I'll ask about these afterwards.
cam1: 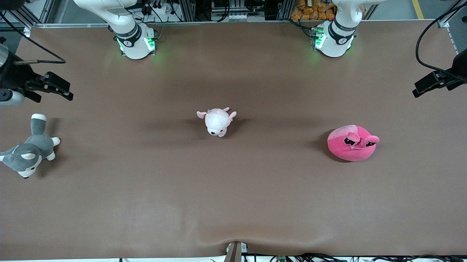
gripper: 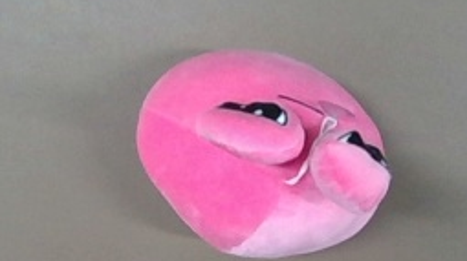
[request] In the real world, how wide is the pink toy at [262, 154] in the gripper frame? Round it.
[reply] about 17cm
